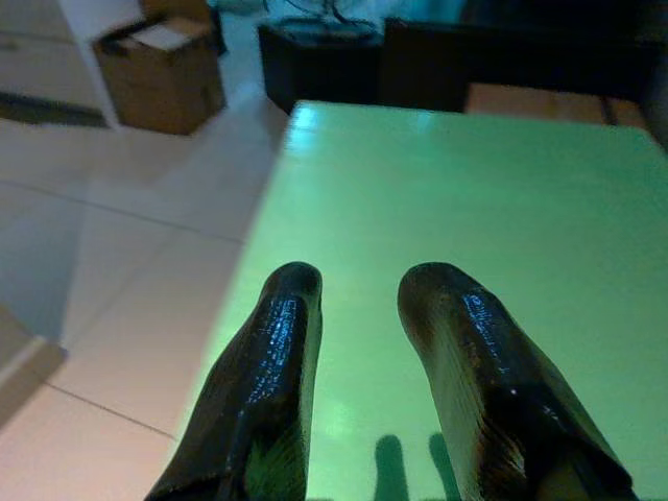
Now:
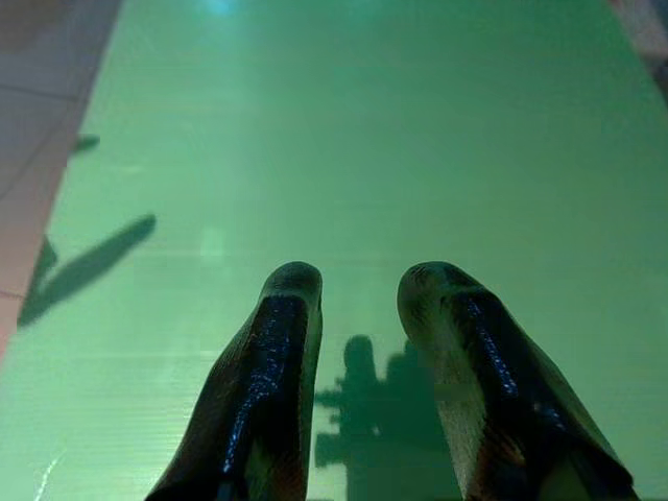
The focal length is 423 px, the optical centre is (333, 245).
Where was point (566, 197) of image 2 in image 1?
out of view
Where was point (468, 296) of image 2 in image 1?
on the gripper
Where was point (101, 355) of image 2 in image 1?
out of view
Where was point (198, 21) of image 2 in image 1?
[332, 215]
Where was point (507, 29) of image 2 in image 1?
[610, 230]
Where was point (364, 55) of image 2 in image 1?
[478, 252]
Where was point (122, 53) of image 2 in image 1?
[270, 242]
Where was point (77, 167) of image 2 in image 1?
hidden
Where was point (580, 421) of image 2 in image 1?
on the gripper
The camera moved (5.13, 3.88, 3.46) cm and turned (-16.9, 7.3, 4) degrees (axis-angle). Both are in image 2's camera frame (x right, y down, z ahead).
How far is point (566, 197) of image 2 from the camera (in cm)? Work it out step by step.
In image 1: out of view, so can't triangulate
Depth by eye ≈ 27.9 cm
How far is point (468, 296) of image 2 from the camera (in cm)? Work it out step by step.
In image 1: it moves with the camera, so can't triangulate
Depth by eye ≈ 7.6 cm
